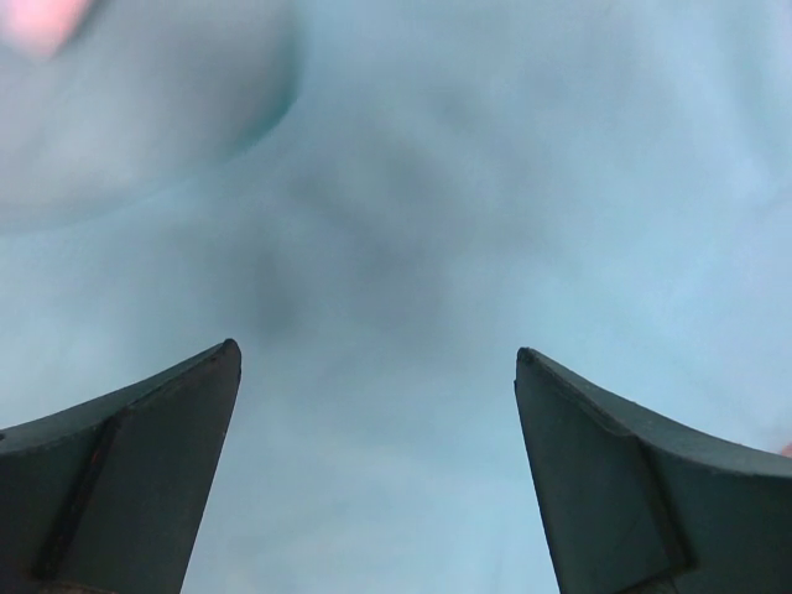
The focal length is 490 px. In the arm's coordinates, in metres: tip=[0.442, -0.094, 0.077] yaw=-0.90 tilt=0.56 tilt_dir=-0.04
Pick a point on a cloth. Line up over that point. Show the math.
Cloth: pixel (490, 178)
Spot straight below the gripper: (324, 277)
Error right in the image ≈ 0.073 m
Error up in the image ≈ 0.036 m
Image right, in the arm's axes = (cos(yaw), sin(yaw)) = (cos(-0.90), sin(-0.90)) = (0.622, -0.783)
Image up, in the arm's axes = (-sin(yaw), cos(yaw)) = (0.783, 0.622)
Move = error right * image right + error up * image up = 0.073 * (0.622, -0.783) + 0.036 * (0.783, 0.622) = (0.074, -0.035) m
Goal = tip + move = (0.442, -0.094) + (0.074, -0.035) = (0.516, -0.129) m
Length of the move = sqrt(0.074^2 + (-0.035)^2) = 0.082 m
Lined up to begin with (within 0.02 m)? 0.082 >= 0.02, so no
